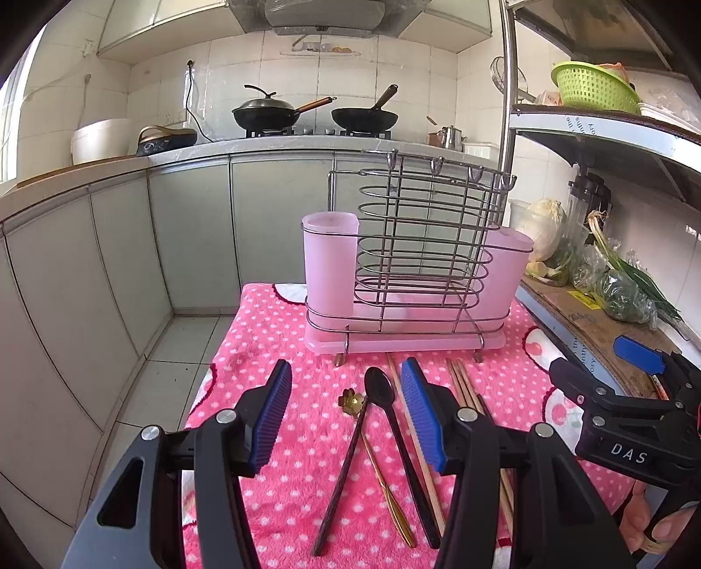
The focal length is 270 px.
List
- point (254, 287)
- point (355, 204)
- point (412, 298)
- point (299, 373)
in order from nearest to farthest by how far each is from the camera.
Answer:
point (299, 373)
point (412, 298)
point (254, 287)
point (355, 204)

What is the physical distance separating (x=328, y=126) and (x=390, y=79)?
1.573 ft

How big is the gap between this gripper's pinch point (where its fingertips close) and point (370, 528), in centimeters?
14.9

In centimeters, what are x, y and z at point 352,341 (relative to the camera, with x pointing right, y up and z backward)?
(0.4, -5.2, -31.5)

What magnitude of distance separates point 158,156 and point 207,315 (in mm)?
769

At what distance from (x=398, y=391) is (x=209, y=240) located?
0.993 m

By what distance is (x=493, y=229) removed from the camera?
0.269m

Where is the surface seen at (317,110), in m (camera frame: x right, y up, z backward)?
(-0.174, 1.031, -1.237)

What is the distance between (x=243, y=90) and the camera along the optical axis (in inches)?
43.19

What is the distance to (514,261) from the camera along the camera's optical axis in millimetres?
279

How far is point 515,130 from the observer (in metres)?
0.473

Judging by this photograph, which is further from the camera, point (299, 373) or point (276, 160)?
point (276, 160)

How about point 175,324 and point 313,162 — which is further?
point 175,324

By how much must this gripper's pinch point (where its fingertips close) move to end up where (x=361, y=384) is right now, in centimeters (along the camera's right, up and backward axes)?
(1.5, -6.5, -16.3)

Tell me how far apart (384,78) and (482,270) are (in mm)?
1497

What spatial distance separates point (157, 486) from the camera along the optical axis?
0.143 ft

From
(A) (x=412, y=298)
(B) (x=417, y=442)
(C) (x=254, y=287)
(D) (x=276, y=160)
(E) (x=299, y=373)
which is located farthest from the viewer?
(D) (x=276, y=160)

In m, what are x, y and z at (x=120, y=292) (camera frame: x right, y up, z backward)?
(-0.793, 0.014, -0.690)

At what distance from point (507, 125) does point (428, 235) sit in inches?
25.26

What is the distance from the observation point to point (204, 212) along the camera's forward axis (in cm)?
92.0

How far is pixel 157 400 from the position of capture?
718mm

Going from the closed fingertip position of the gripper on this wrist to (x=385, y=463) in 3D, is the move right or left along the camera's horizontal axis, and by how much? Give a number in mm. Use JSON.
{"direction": "right", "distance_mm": 33}

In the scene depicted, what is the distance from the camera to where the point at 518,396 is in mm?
269

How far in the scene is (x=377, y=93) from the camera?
121.6 centimetres

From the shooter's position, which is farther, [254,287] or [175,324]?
[175,324]

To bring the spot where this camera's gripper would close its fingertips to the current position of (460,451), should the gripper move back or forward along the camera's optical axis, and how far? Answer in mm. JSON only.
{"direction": "back", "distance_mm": 64}

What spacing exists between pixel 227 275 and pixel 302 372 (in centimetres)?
91.5
